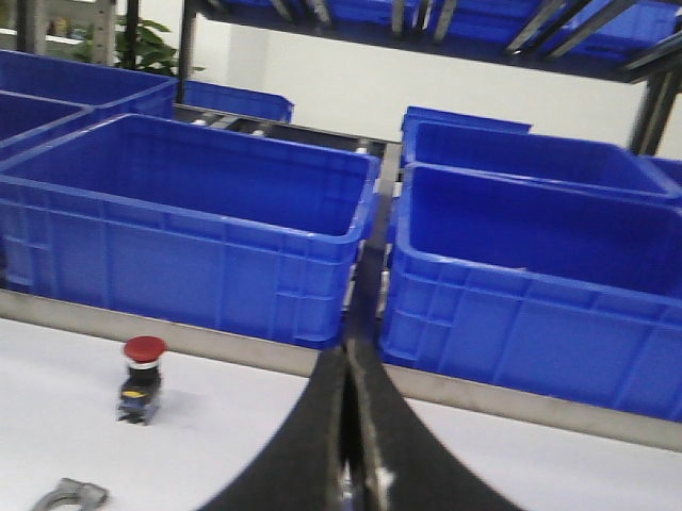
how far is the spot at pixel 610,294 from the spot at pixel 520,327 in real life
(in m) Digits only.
0.094
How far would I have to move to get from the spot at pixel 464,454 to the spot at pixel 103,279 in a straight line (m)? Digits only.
0.443
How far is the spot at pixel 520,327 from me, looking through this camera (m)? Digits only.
0.569
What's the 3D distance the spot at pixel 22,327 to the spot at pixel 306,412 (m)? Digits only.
0.660
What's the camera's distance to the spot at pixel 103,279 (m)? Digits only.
0.617
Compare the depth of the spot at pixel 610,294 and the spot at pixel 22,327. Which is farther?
spot at pixel 22,327
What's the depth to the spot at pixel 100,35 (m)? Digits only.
1.667
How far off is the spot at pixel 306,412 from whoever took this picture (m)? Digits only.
0.086
